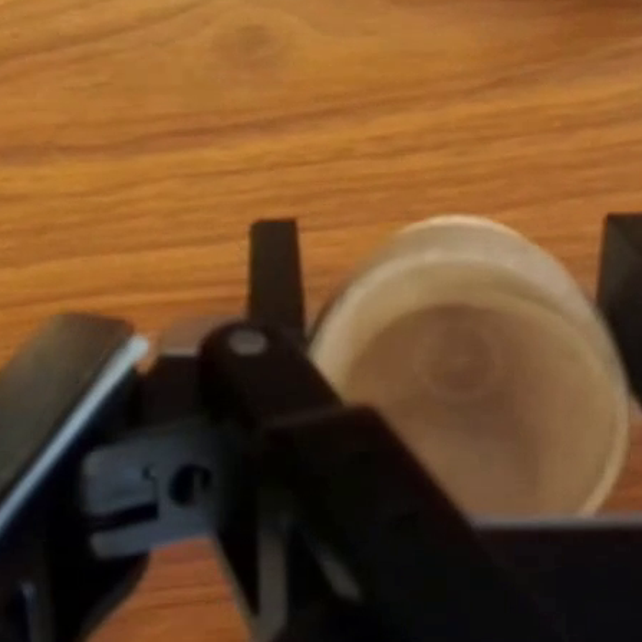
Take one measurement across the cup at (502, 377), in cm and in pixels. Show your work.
True size ≈ 4.8 cm
Edges: (372, 258), (616, 482)
Apparent size = √((616 − 372)² + (482 − 258)²) = 331 px
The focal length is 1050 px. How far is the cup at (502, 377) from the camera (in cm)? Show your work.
Depth = focal length × true size ÷ apparent size = 1050 × 4.8 ÷ 331 = 15.2 cm
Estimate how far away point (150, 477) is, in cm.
11.5
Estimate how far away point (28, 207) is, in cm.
30.5
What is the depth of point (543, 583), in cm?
8.7
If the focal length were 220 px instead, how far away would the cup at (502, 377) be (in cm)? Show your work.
Depth = focal length × true size ÷ apparent size = 220 × 4.8 ÷ 331 = 3.2 cm
